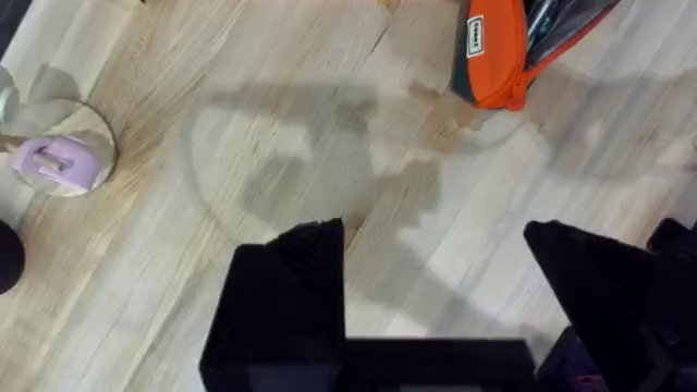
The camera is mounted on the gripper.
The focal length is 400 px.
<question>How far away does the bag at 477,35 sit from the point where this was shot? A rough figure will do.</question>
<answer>In camera coordinates, the bag at 477,35 has a depth of 0.40 m.</answer>
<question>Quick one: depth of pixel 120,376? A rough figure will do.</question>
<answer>Pixel 120,376 appears at a camera distance of 0.45 m.</answer>
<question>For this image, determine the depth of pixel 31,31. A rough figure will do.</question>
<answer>The camera is separated from pixel 31,31 by 0.40 m.</answer>
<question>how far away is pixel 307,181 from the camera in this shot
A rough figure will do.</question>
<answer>From the look of it, pixel 307,181 is 0.44 m from the camera.</answer>
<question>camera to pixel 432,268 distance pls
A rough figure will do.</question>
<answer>The distance from the camera to pixel 432,268 comes out to 0.47 m.</answer>
